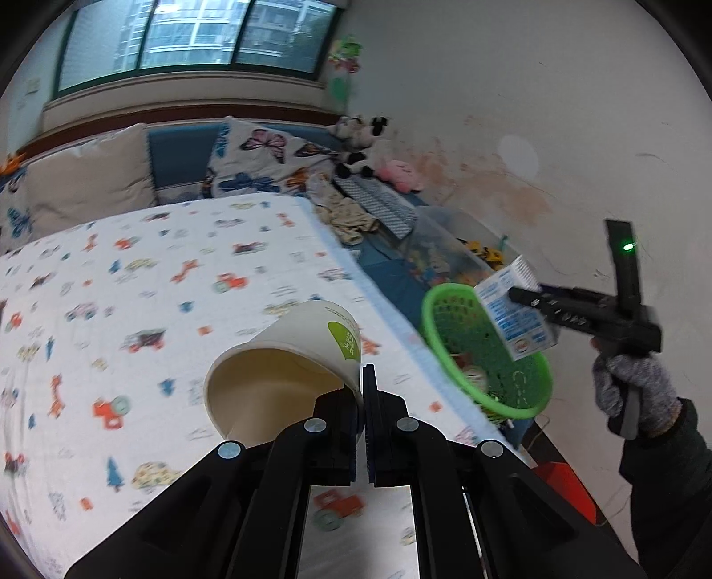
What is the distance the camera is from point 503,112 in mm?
770

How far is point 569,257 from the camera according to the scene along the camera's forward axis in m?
0.744

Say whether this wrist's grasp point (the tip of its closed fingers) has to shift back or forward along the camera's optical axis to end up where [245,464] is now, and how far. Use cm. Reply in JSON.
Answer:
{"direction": "back", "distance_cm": 6.8}

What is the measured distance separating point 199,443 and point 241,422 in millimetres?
117

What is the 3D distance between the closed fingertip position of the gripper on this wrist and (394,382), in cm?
17.8

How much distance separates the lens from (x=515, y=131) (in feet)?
2.510

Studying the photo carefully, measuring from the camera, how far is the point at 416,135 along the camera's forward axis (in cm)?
114.1

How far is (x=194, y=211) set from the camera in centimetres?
43.2

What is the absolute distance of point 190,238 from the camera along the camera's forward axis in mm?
372

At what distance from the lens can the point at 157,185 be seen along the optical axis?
33.55 inches

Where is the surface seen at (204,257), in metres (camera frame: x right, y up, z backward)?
(-0.218, 0.066, -0.352)

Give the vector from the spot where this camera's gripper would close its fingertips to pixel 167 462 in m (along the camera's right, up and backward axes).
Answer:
(-0.157, -0.099, -0.029)

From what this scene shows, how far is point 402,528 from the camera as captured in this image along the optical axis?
177mm

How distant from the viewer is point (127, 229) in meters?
0.342

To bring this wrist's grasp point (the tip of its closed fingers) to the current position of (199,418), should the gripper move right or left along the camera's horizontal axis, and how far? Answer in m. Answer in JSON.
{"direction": "left", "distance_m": 0.139}

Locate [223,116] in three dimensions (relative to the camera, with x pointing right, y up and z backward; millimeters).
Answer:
(-690, 976, -1062)

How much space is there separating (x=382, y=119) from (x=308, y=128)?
38.0 centimetres

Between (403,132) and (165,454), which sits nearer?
(165,454)

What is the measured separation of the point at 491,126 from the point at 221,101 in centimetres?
143.5

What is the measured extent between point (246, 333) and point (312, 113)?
62.45 inches

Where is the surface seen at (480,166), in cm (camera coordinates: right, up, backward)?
(51.5, 56.1, -94.6)

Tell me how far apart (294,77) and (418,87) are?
100.1 cm

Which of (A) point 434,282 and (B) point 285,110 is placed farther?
(B) point 285,110

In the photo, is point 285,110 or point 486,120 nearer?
point 486,120

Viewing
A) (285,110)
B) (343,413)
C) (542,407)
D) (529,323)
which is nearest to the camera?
(343,413)

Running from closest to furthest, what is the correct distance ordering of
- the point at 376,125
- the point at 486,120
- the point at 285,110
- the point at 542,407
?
the point at 542,407
the point at 486,120
the point at 376,125
the point at 285,110

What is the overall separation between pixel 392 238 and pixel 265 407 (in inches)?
41.70
